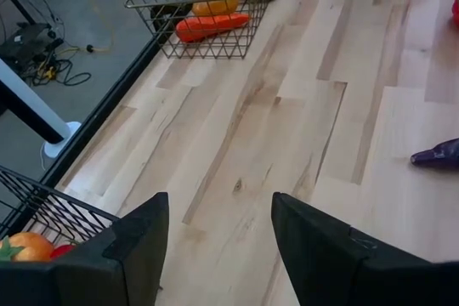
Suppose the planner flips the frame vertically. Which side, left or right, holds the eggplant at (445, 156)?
right
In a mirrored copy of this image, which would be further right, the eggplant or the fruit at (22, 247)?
the fruit
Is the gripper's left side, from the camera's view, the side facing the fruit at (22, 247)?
yes
